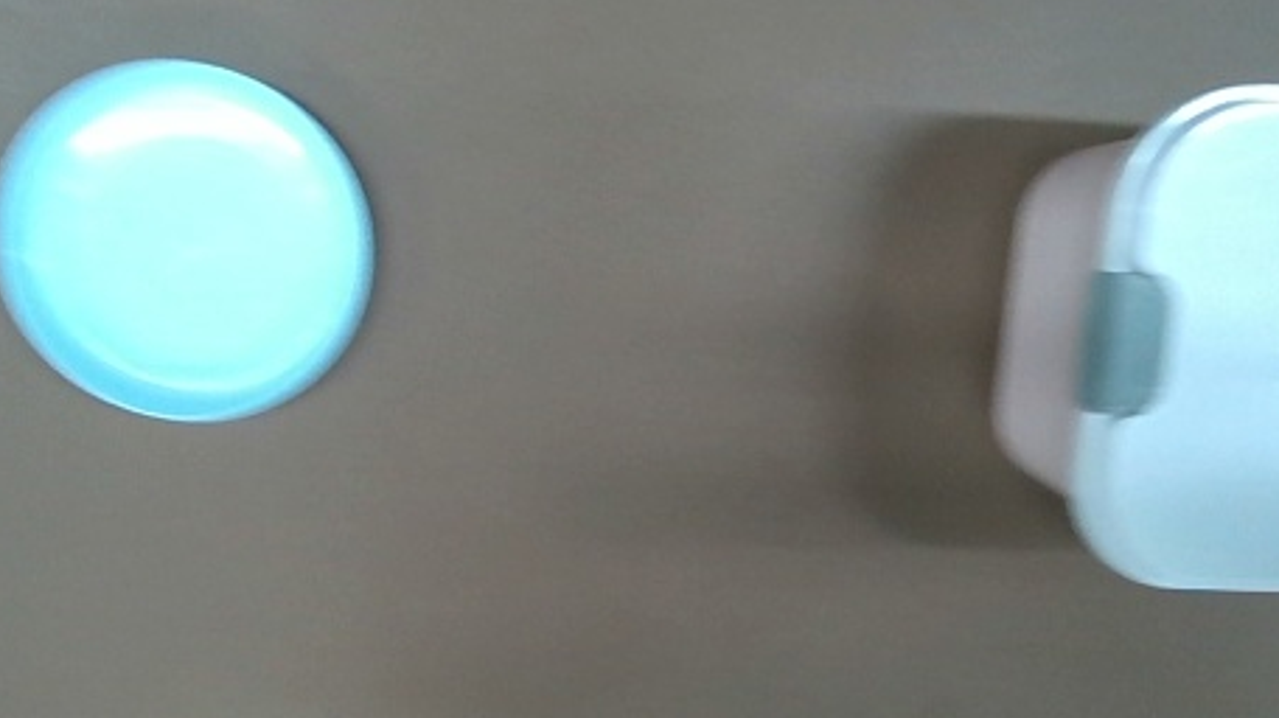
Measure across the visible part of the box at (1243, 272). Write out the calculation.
Real size: about 23.9 cm
Edge pixels: (1243, 85), (1243, 590)
Size in the image = 590 - 85 = 505 px
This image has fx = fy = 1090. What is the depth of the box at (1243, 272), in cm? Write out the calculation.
Depth = focal length * real size / size in the image = 1090 * 23.9 / 505 = 51.6 cm
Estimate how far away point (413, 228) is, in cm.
59.2
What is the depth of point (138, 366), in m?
0.581
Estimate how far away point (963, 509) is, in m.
0.665
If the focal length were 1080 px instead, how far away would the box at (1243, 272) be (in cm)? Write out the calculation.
Depth = focal length * real size / size in the image = 1080 * 23.9 / 505 = 51.1 cm
